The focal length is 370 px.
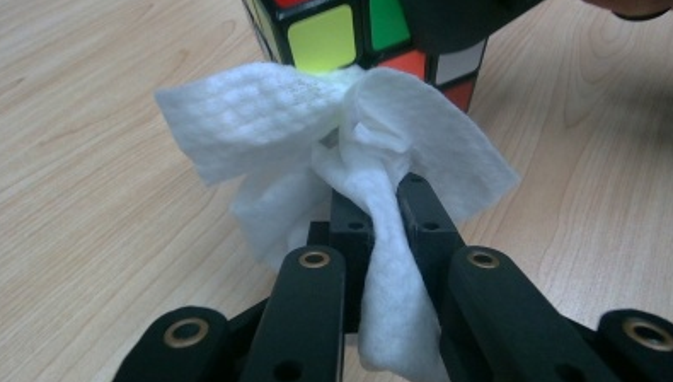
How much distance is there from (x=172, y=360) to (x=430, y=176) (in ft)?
0.247

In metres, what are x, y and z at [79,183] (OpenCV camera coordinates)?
(-0.124, -0.004, 0.180)

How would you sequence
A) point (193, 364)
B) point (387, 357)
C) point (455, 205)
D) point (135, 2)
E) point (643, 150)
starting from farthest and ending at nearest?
point (135, 2) → point (643, 150) → point (455, 205) → point (387, 357) → point (193, 364)

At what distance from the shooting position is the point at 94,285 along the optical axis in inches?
5.94

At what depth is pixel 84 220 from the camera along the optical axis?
168 millimetres

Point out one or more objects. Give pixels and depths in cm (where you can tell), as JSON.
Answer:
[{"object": "cube", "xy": [339, 28], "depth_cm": 7.8}, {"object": "white wipe", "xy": [322, 130]}]

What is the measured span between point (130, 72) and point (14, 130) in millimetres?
67

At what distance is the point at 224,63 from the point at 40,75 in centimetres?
11.0

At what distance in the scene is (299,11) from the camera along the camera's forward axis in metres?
0.072

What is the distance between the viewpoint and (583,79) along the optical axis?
222 millimetres

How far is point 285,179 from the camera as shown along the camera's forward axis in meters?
0.102

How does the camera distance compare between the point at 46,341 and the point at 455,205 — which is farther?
the point at 46,341

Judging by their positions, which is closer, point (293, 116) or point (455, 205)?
point (293, 116)

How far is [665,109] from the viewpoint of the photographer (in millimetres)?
208

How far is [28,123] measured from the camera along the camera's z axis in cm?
20.2

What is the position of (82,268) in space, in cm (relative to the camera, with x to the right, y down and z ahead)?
(-10.6, 3.2, 15.5)

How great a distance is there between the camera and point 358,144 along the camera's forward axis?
0.091 meters

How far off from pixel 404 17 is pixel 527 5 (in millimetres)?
27
